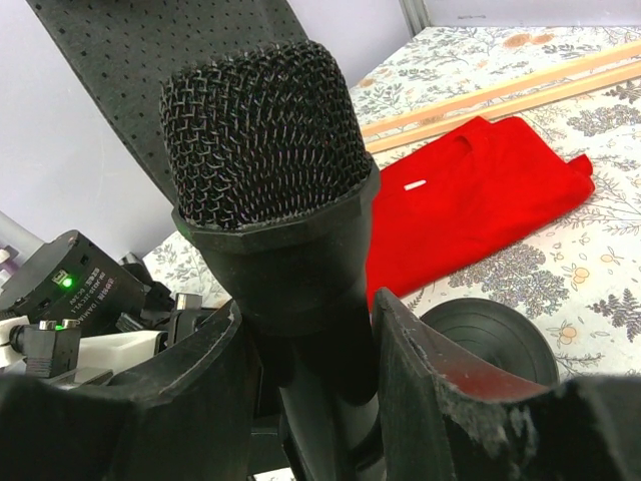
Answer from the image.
Question: How much distance separates the camera from pixel x=405, y=299?
1) 43 cm
2) 108 cm
3) 27 cm
4) 68 cm
Answer: 1)

Question: is pixel x=496, y=381 further away than 10 cm from cam
1) Yes
2) No
Answer: 2)

Question: Tell me how much more distant pixel x=524, y=306 is than pixel x=177, y=452.
1) 21 cm
2) 31 cm
Answer: 2)

Question: Between pixel x=544, y=224 and pixel x=519, y=391, which is further from where the shot was taken?
1) pixel x=519, y=391
2) pixel x=544, y=224
Answer: 2)

Question: Could you estimate how far pixel x=60, y=252 is from the camera?
1) 5 cm
2) 13 cm
3) 23 cm
4) 8 cm
Answer: 3)

